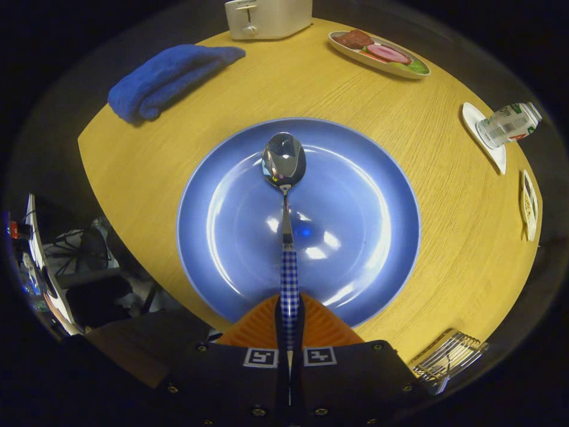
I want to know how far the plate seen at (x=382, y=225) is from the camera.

16.1 centimetres.

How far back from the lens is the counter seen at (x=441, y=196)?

17.1 centimetres.

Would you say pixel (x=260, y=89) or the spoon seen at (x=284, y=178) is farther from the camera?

Pixel (x=260, y=89).

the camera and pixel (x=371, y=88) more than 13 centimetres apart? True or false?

True.

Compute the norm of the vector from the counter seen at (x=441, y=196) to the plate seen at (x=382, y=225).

10.0 centimetres.

